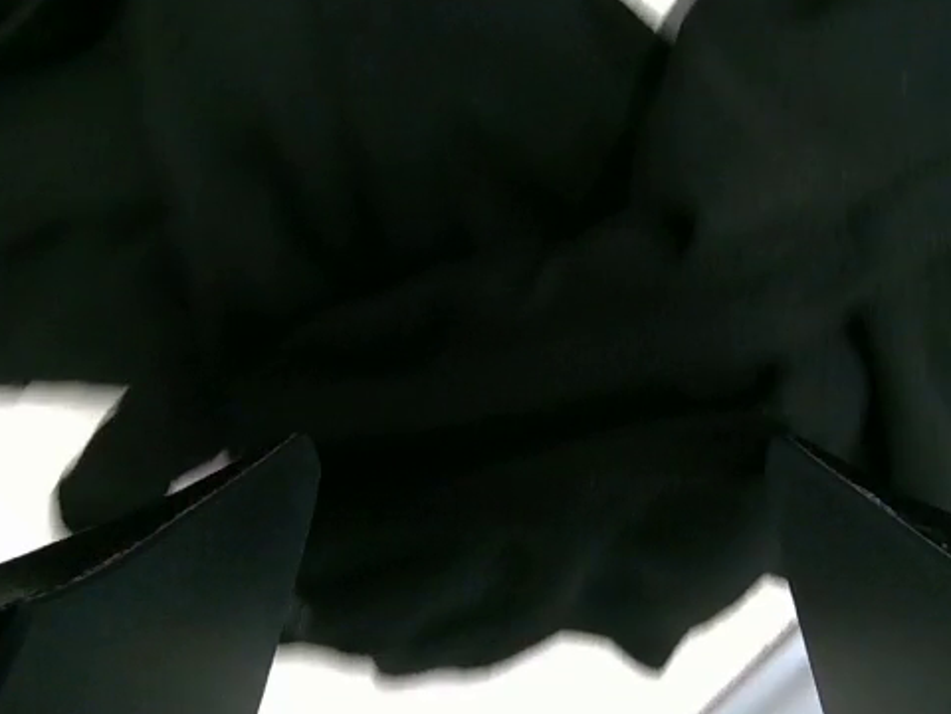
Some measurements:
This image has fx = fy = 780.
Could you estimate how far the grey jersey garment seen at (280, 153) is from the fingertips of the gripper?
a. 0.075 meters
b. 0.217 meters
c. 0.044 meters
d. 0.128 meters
a

